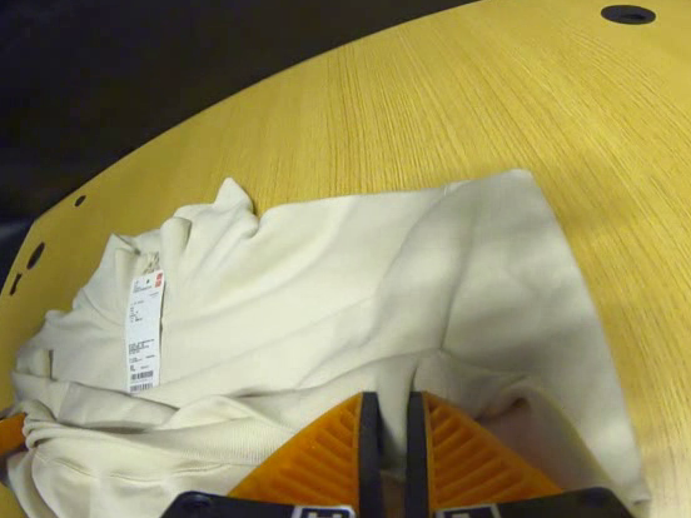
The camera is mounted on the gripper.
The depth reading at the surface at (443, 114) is 27.3 centimeters.
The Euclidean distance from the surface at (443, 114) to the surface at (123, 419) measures 33.5 centimeters.
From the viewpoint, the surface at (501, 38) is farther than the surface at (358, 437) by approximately 19.2 centimeters.
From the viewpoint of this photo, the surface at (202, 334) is 23.9 centimeters away.
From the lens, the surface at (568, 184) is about 19.0 centimeters away.
